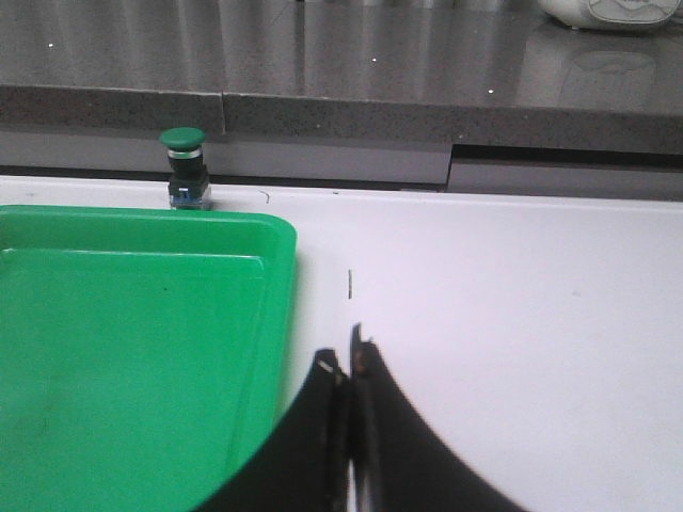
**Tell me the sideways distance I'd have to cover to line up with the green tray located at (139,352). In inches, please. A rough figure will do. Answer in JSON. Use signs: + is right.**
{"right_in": -5}

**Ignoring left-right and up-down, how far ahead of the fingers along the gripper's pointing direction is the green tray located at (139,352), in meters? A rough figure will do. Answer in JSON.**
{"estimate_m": 0.19}

